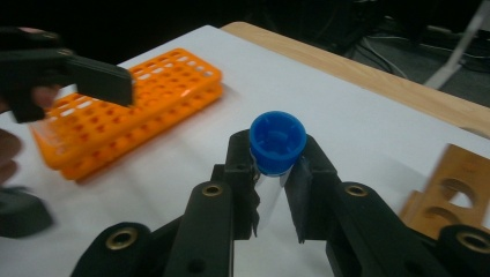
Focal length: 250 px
[request] how wide would u say the glossy blue cap is
[A] 4cm [B] 2cm
[reply] B
[request] how far the orange rack at (x=90, y=129) from the glossy blue cap at (x=277, y=134)
[A] 29cm [B] 52cm
[reply] A
[request] Depth-wise, the orange rack or the glossy blue cap: which comes first?
[A] the glossy blue cap [B] the orange rack
[reply] A
